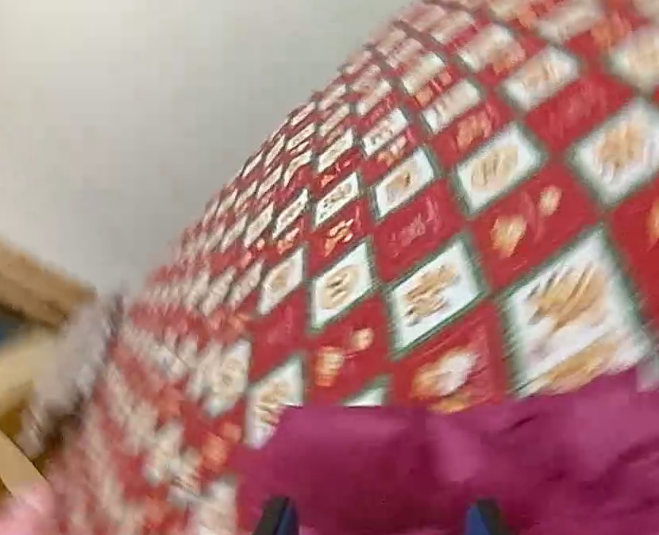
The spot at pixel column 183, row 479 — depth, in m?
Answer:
Somewhere near 0.54 meters.
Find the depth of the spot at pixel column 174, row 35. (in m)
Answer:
Approximately 1.85 meters.
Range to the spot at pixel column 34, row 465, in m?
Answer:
That's 1.35 meters.
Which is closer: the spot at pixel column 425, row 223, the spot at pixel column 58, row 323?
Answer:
Closer: the spot at pixel column 425, row 223
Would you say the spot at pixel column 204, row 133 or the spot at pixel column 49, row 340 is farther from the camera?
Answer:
The spot at pixel column 204, row 133 is farther.
